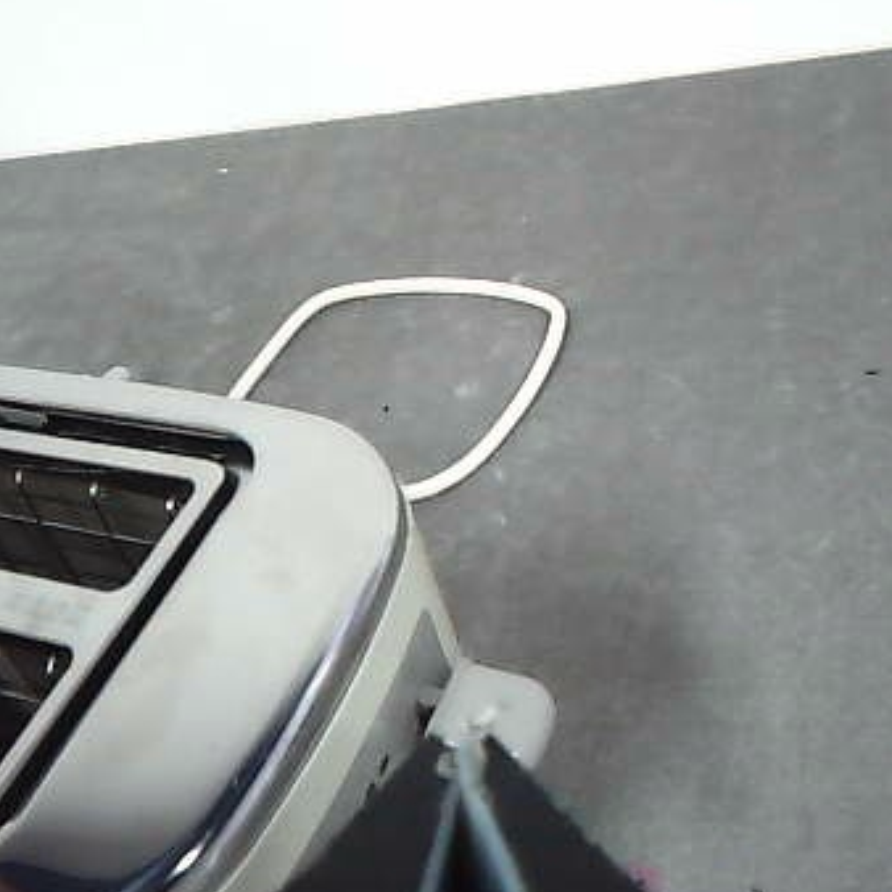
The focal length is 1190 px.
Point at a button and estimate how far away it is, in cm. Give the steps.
Pixel: (492, 703)
Endpoints: (443, 699), (552, 728)
Size in pixels = sqrt((552 - 443)^2 + (728 - 699)^2) = 113 px
Physical size: about 2.8 cm
Distance = focal length * physical size / size in pixels = 1190 * 2.8 / 113 = 29.5 cm
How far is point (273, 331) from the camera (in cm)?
63.8
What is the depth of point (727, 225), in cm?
62.2
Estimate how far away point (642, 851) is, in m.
0.40
